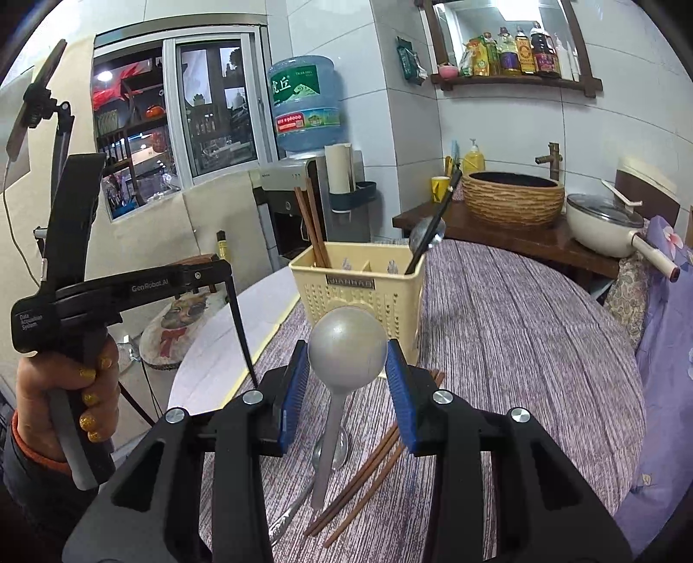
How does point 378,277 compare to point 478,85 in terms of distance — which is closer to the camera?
point 378,277

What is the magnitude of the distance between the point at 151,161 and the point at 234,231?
9.778 ft

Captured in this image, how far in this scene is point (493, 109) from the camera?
84.0 centimetres

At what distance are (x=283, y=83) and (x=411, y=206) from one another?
0.690 m

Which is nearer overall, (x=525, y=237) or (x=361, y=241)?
(x=525, y=237)

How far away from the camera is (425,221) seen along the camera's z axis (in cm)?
29.0

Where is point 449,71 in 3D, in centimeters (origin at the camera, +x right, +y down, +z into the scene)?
(42.7, -87.2, 80.3)

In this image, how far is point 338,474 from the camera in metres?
0.217

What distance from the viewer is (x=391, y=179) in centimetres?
94.3

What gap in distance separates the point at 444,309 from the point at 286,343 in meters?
0.268

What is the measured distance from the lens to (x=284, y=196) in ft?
3.169

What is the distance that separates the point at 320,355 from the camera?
111 millimetres

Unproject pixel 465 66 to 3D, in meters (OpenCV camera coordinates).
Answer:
(0.480, -0.867, 0.746)

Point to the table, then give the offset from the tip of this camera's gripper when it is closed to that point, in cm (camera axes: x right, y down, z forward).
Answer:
(520, 329), offset (27.0, 4.2, 22.0)

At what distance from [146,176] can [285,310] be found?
3587 mm

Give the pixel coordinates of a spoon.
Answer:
[342, 446]

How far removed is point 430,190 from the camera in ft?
3.583

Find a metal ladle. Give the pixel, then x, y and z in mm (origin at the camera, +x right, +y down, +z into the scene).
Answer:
(348, 350), at (0, 29, 107)

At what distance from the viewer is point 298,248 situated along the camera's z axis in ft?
3.891
